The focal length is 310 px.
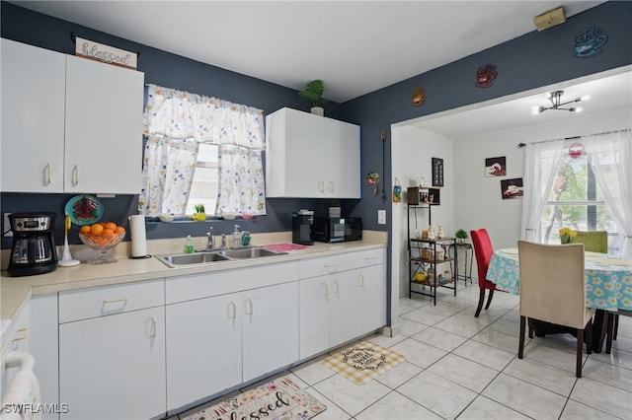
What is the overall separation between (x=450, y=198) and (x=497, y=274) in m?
2.53

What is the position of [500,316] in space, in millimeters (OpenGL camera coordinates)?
(2155, -1254, -3621)

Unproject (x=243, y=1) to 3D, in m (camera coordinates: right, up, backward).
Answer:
(-0.42, 1.22, -1.81)

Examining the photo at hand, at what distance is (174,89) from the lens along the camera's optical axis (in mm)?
2447

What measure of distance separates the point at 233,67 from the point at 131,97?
0.97m

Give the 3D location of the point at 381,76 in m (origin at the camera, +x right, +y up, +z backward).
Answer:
(0.61, 1.24, -2.87)

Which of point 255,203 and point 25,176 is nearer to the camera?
point 25,176

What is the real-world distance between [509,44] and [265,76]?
1965 millimetres

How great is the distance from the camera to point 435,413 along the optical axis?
6.28 feet

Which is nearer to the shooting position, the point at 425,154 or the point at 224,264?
the point at 224,264

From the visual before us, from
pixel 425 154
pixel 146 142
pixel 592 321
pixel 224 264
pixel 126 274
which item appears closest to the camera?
pixel 126 274

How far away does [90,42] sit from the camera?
1912mm

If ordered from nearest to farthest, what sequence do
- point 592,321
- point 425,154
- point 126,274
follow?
1. point 126,274
2. point 592,321
3. point 425,154

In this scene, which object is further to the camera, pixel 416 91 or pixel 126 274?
pixel 416 91

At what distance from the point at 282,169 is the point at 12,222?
1775 millimetres

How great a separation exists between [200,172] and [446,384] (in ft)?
8.31

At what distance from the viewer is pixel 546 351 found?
9.04 feet

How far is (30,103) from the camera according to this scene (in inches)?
66.4

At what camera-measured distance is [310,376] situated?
7.66 feet

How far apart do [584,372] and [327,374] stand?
78.5 inches

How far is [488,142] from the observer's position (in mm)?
5090

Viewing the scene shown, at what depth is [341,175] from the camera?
3164mm

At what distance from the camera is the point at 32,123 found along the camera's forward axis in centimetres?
170
